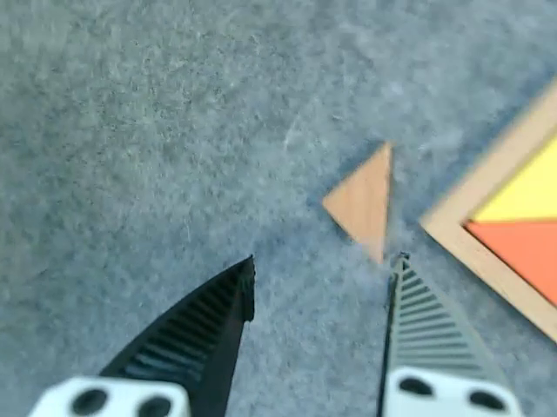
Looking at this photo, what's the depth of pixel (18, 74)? approx. 0.166 meters
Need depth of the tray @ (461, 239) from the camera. approx. 0.145 meters
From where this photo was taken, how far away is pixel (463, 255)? approx. 0.146 meters
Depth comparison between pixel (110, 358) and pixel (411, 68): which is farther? pixel (110, 358)
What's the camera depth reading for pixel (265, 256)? approx. 0.166 meters
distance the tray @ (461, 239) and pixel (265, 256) approx. 0.077 meters
